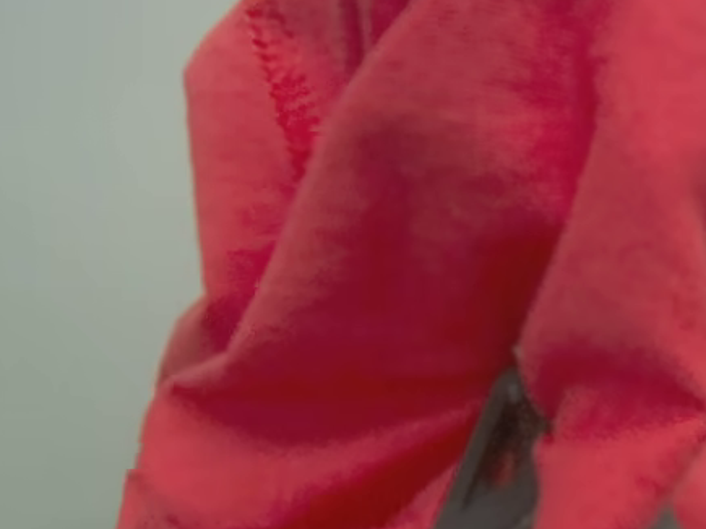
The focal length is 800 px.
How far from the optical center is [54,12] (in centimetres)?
59.4

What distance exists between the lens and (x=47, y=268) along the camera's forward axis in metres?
0.65

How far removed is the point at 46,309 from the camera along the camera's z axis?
0.66m

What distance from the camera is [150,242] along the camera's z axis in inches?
25.85

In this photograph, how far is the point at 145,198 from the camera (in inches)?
25.43

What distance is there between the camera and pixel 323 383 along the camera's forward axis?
0.10 metres

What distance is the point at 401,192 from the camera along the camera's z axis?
0.282 feet

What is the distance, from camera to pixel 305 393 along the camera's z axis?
9.9cm
